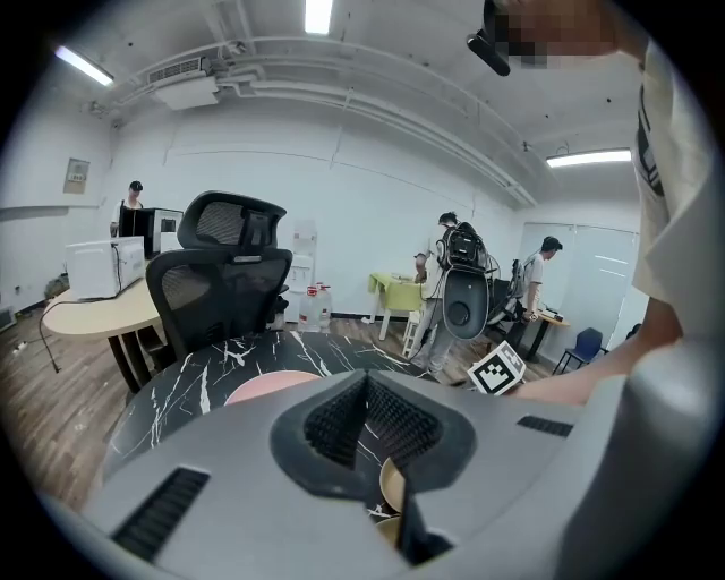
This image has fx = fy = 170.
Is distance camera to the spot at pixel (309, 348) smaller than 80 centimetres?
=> yes
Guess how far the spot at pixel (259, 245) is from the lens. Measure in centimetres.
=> Looks like 44.1 centimetres.
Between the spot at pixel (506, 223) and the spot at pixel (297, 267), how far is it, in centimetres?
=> Around 402.2 centimetres.
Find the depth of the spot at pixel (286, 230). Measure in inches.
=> Around 77.0 inches.
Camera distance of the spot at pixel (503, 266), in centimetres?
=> Depth: 306.1 centimetres.
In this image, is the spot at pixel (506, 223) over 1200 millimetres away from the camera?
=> yes
